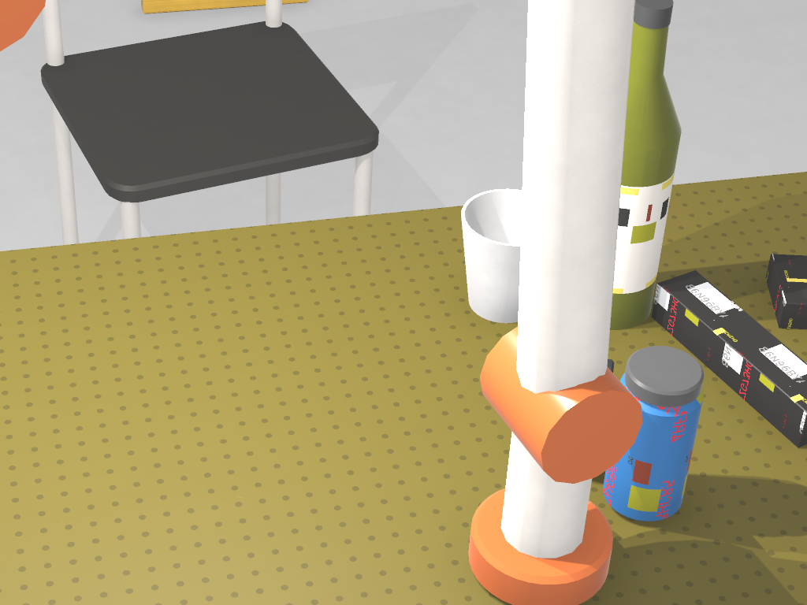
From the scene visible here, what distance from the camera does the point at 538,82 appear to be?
999 mm

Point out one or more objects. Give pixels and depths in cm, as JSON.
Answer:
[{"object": "jar", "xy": [660, 435], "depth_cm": 125.4}]

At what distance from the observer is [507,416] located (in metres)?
1.172

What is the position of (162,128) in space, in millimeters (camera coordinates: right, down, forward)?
(-370, -267, 2633)

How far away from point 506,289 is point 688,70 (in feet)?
8.020

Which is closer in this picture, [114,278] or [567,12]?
[567,12]

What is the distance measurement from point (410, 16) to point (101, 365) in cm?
262.3

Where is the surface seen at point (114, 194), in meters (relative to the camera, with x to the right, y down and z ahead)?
(-0.423, -0.159, 2.512)

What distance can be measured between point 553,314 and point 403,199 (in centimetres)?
225.5

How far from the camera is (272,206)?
10.268 ft

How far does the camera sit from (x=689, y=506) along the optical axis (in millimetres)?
1331

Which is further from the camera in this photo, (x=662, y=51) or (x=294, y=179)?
(x=294, y=179)

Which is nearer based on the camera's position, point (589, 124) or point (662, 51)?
point (589, 124)

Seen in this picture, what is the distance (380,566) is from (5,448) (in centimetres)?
31.7

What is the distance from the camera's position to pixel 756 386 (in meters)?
1.416

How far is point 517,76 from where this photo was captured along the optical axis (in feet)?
12.287

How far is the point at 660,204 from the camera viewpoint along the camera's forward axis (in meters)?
1.436

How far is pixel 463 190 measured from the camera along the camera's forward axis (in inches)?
132.86
